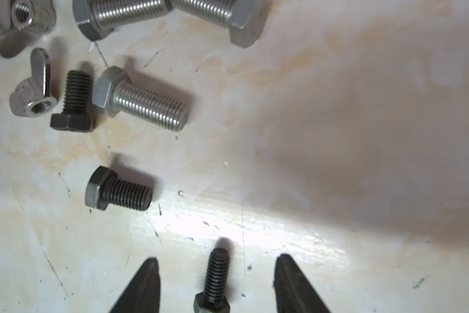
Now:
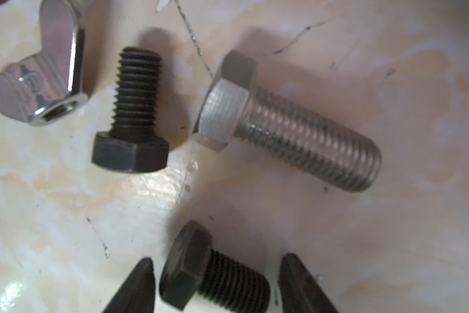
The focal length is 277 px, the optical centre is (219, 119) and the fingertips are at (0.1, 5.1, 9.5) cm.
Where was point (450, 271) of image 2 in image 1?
[244, 179]
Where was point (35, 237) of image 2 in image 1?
[31, 189]
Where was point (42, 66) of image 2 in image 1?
[30, 83]
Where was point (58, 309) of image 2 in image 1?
[43, 236]
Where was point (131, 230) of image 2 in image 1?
[81, 176]
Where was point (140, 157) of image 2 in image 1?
[71, 121]
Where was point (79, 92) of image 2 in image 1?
[49, 95]
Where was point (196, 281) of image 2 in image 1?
[97, 187]
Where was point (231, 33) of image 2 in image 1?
[123, 59]
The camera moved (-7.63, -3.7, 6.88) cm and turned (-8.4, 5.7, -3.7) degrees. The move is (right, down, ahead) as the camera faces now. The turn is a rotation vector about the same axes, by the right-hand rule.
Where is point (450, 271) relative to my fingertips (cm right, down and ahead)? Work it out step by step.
Same point in image 1: (244, 179)
Lens distortion: small
Without the rotation = (244, 179) rotated by (8.4, -5.7, 3.7) degrees = (214, 138)
Parallax in x = 214 - 450 = -236 px
Pixels from centre = 214 - 219 = -5 px
Depth = (focal length * move right - pixels from centre * move ahead) / parallax = (277 * (-7.63) - (-5) * 6.88) / (-236) = (-2113.51 - (-34.4)) / (-236) = -2079.11 / (-236) = 8.8 cm
Right of the camera ≈ 7.4 cm
Down from the camera ≈ 4.5 cm
Offset = (right, down, depth) - fingertips = (7.4, 4.5, 8.8) - (0.1, 5.1, 9.5) = (7.3, -0.6, -0.7) cm
Would closing now pinch that exact spot? no
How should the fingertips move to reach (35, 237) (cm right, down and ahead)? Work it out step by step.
Same point in image 1: (31, 189)
Lens distortion: small
Without the rotation = (31, 189) rotated by (8.4, -5.7, 3.7) degrees = (-10, 137)
Parallax in y = 137 - 237 = -100 px
Pixels from centre = 137 - 119 = 18 px
Depth = (focal length * move down - pixels from centre * move ahead) / parallax = (277 * (-3.7) - 18 * 6.88) / (-100) = (-1024.9 - 123.84) / (-100) = -1148.74 / (-100) = 11.5 cm
Right of the camera ≈ -7.7 cm
Down from the camera ≈ 4.6 cm
Offset = (right, down, depth) - fingertips = (-7.7, 4.6, 11.5) - (0.1, 5.1, 9.5) = (-7.8, -0.5, 2.0) cm
Would closing now pinch that exact spot? no
